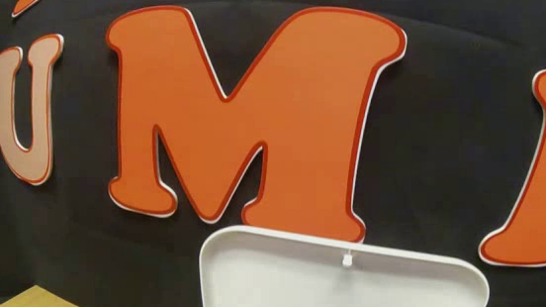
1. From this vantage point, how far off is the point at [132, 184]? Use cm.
37.9
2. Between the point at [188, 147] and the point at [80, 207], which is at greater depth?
point at [80, 207]
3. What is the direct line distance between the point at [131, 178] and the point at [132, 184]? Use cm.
0.9
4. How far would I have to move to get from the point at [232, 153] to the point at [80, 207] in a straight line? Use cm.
28.1
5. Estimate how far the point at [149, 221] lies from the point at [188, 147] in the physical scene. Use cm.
13.3
